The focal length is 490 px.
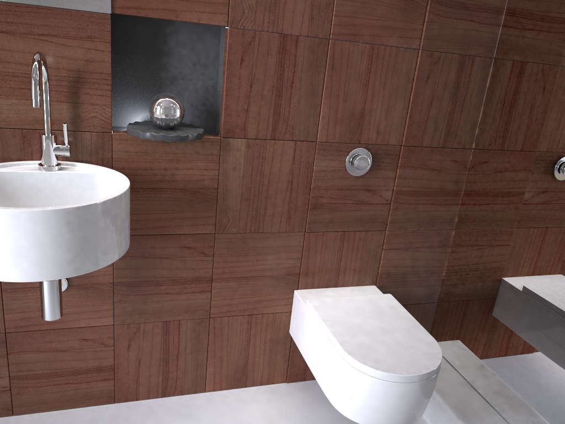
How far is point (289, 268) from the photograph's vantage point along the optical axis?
68.3 inches

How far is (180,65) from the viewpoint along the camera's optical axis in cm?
151

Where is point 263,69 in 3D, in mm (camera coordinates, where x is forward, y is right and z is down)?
(1468, -57, -428)

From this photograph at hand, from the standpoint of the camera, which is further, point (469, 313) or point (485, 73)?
point (469, 313)

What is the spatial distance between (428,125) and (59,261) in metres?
1.24

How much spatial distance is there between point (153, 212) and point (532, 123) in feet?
3.99

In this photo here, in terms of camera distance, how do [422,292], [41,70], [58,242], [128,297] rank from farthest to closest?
[422,292] > [128,297] > [41,70] > [58,242]

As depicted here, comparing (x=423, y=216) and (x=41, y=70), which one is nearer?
(x=41, y=70)

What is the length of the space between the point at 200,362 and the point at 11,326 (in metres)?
0.62

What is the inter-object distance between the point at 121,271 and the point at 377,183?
0.91 m

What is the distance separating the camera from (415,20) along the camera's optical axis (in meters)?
1.56

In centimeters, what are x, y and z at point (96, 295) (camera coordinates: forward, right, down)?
(155, -59, 27)

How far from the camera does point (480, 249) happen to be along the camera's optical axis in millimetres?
1753

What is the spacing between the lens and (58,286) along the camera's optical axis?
52.4 inches

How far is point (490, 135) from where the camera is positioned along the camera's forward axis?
170 cm

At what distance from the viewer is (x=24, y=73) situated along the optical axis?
50.6 inches

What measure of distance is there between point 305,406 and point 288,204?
757 mm

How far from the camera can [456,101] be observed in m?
1.69

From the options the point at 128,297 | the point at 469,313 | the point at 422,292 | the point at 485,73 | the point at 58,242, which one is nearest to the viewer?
the point at 58,242

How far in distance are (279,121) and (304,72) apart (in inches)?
6.7

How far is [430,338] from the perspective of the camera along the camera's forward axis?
1.51 metres

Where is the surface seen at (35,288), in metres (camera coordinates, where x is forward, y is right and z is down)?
(1.49, -0.75, 0.23)

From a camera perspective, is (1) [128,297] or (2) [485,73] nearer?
(1) [128,297]
